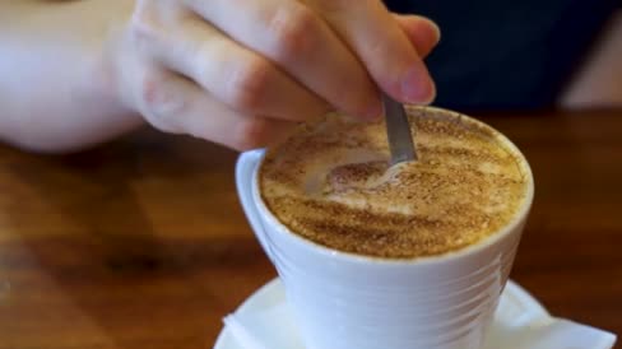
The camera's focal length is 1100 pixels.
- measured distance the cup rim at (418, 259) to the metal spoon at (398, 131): 2 inches
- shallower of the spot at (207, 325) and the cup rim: the cup rim
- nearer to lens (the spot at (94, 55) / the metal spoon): the metal spoon
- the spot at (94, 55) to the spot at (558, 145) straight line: 9 inches
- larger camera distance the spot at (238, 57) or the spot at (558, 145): the spot at (558, 145)
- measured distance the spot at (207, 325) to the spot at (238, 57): 5 inches
